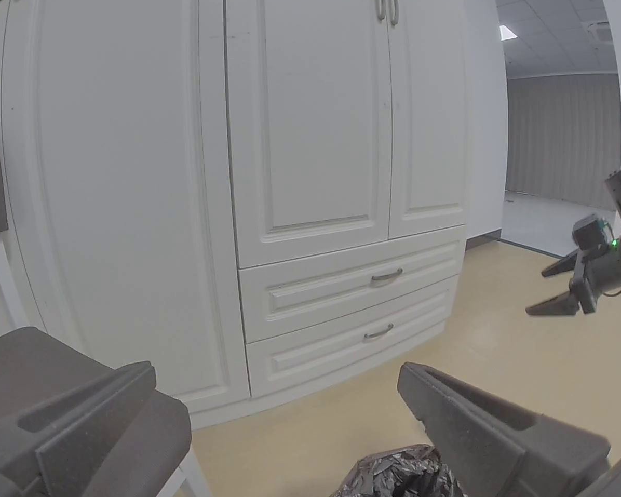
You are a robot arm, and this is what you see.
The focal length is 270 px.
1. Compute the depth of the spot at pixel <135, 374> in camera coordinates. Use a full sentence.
The z-distance from the camera to the spot at pixel <135, 374> is 7.6 cm.
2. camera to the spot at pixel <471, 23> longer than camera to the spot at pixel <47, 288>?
yes
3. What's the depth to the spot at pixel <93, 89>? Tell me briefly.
The spot at pixel <93, 89> sits 30.1 cm from the camera.
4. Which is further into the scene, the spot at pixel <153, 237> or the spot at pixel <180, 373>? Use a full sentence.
Checking the spot at pixel <153, 237> against the spot at pixel <180, 373>, the farther from the camera turns out to be the spot at pixel <180, 373>.
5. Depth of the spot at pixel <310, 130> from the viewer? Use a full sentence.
The spot at pixel <310, 130> is at a depth of 51.3 cm.
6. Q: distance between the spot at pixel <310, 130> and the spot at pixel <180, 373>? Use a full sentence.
The actual distance between the spot at pixel <310, 130> and the spot at pixel <180, 373> is close to 58.7 cm.
